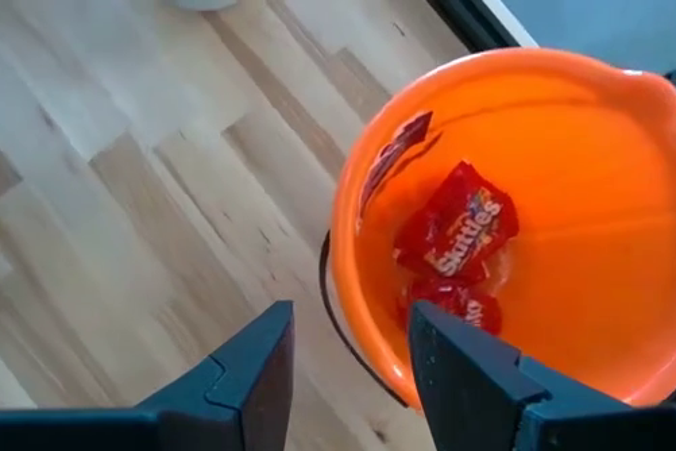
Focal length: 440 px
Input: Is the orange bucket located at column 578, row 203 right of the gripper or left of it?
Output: For alignment with the orange bucket located at column 578, row 203, the direction of travel is right.
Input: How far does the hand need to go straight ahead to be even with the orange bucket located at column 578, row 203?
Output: The forward offset of the orange bucket located at column 578, row 203 from the gripper's fingertips along the gripper's pointing direction is 143 millimeters.
